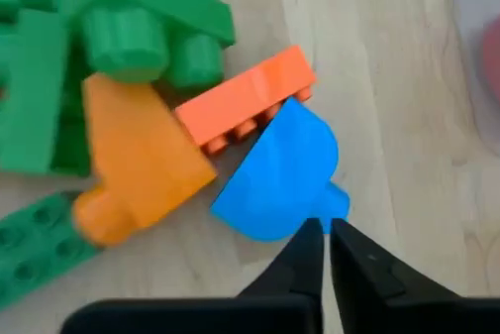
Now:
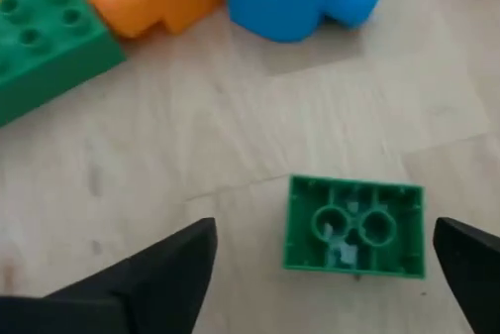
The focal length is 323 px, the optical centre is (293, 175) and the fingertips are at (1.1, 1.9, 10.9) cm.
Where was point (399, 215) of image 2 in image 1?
out of view
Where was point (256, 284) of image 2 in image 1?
out of view
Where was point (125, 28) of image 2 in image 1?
[107, 239]
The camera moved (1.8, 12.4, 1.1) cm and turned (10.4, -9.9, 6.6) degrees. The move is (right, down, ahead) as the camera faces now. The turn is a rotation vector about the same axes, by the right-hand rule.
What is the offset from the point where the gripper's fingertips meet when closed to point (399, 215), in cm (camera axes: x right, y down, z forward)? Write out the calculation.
Match in image 1: out of view, so can't triangulate
Depth ≈ 11.8 cm
Right of the camera = (x - centre x) * depth / focal length = (399 - 293) * 11.8 / 323 = 3.9 cm
Down from the camera = (y - centre y) * depth / focal length = (215 - 175) * 11.8 / 323 = 1.5 cm
Offset = (right, down, depth) - fingertips = (3.9, 1.5, 11.8) - (1.1, 1.9, 10.9) = (2.8, -0.4, 0.9) cm
If I closed now, would that point be between the fingertips? maybe
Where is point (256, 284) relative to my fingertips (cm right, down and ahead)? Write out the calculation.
Match in image 1: out of view, so can't triangulate
Depth ≈ 12.5 cm
Right of the camera = (x - centre x) * depth / focal length = (256 - 293) * 12.5 / 323 = -1.4 cm
Down from the camera = (y - centre y) * depth / focal length = (284 - 175) * 12.5 / 323 = 4.2 cm
Offset = (right, down, depth) - fingertips = (-1.4, 4.2, 12.5) - (1.1, 1.9, 10.9) = (-2.5, 2.3, 1.6) cm
If I closed now, would that point be between the fingertips? no
